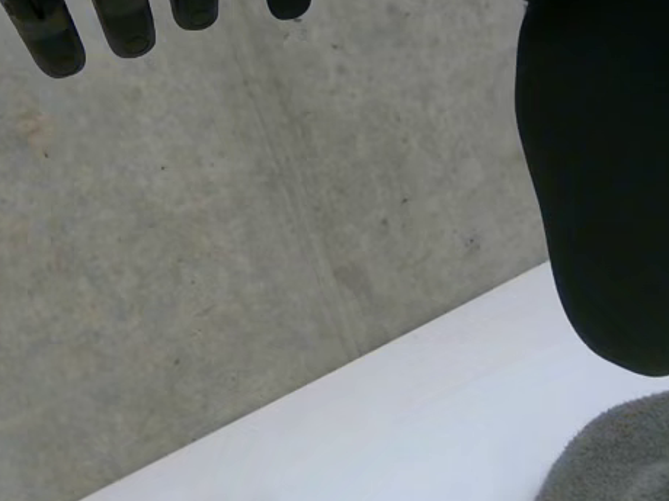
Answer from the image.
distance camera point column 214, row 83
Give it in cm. roughly 65.2 cm
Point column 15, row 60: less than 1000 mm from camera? yes
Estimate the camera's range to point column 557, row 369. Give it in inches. roughly 23.3 in
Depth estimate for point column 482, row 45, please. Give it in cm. roughly 77.0 cm
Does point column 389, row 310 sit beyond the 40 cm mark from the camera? yes
